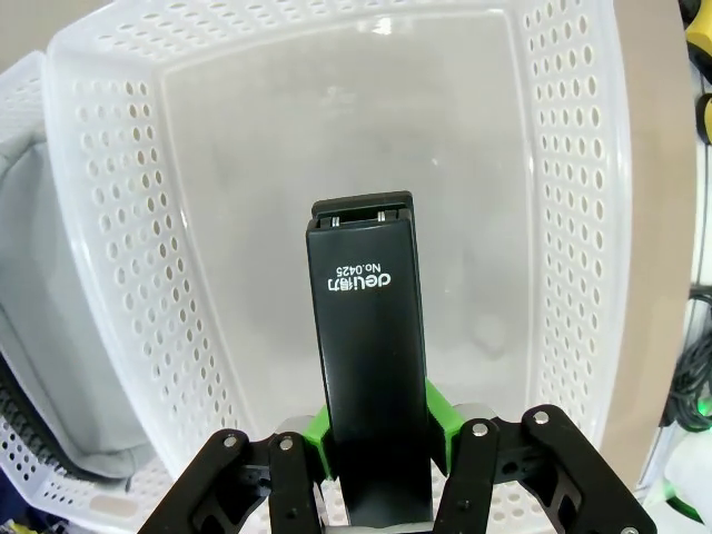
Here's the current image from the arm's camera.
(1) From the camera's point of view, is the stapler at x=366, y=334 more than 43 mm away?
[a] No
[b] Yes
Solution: b
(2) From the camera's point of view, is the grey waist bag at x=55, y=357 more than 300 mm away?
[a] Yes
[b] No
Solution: b
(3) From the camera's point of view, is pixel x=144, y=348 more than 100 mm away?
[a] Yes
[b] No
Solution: a
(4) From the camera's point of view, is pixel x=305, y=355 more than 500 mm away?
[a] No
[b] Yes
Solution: a
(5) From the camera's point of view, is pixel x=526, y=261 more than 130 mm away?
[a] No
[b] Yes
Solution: b
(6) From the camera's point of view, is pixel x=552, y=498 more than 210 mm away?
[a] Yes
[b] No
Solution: b
